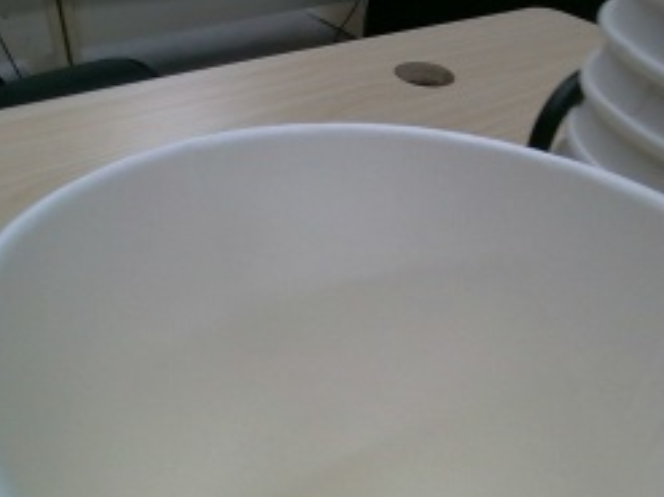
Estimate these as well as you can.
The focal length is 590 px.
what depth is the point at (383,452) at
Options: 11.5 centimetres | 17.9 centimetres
11.5 centimetres
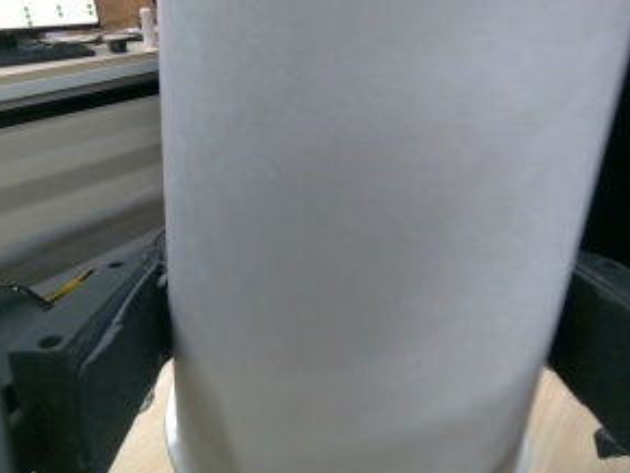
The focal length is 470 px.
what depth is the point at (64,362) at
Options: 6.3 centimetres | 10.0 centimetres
6.3 centimetres
